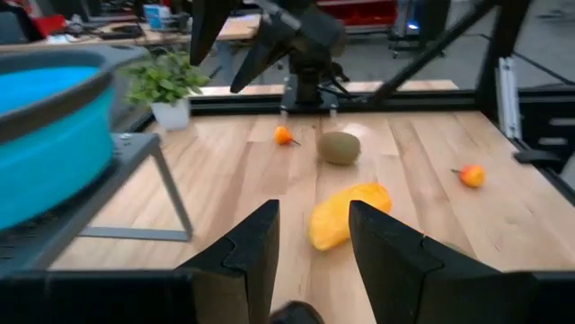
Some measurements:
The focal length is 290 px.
The small orange fruit seen at (282, 134), the yellow fruit seen at (330, 215): which is nearer to the fingertips?
(A) the yellow fruit
(B) the small orange fruit
A
